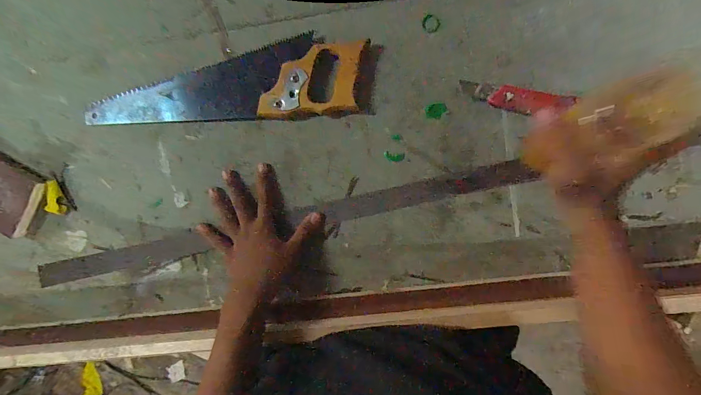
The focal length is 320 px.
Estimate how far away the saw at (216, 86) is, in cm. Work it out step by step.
Endpoints: (92, 103), (358, 79)
Actual span ~ 36.7 cm
Span in pixels = sqrt((358 - 92)**2 + (103 - 79)**2) = 267 px
Depth = focal length * actual span / span in pixels = 320 * 36.7 / 267 = 44.0 cm
